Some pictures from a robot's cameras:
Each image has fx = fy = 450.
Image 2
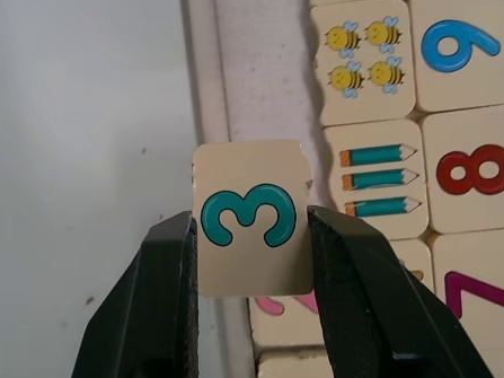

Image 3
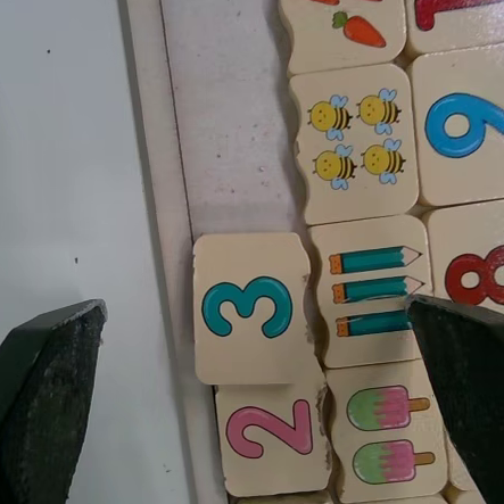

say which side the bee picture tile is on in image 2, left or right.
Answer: right
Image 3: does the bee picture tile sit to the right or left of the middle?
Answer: right
